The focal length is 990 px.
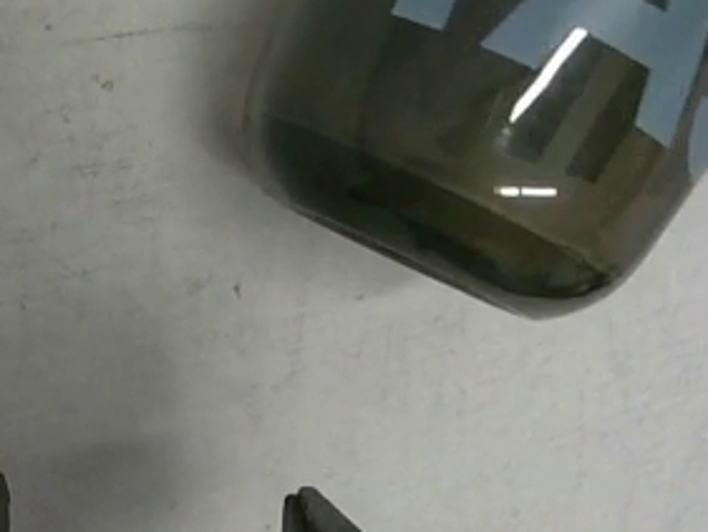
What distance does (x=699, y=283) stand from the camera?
0.899 feet

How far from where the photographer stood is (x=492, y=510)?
0.237 meters

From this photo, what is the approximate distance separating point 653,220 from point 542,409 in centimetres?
10.1

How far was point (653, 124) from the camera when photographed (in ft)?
0.457

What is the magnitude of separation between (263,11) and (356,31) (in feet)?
0.149

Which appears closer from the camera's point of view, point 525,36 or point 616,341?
point 525,36

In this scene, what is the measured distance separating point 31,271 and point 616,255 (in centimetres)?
8.8

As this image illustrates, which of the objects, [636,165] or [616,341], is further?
[616,341]

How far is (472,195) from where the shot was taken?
0.443 ft

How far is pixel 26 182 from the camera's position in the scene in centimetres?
15.4

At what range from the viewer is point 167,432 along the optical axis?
0.177 m

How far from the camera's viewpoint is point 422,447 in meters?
0.219

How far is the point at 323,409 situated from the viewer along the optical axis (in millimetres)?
200

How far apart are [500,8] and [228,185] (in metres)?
0.064

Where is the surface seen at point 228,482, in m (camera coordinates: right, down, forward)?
(-0.024, 0.041, 0.187)

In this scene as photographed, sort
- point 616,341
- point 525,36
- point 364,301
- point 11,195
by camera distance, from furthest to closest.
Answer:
point 616,341 → point 364,301 → point 11,195 → point 525,36

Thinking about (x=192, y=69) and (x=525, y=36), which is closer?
(x=525, y=36)

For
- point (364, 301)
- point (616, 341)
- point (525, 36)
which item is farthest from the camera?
point (616, 341)

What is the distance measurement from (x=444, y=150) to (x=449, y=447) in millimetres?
106

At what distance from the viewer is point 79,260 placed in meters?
0.162

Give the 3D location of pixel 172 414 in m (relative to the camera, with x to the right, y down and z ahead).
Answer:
(-0.033, 0.027, 0.177)

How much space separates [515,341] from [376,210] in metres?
0.102

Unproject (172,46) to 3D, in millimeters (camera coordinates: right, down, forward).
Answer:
(-31, -36, 168)
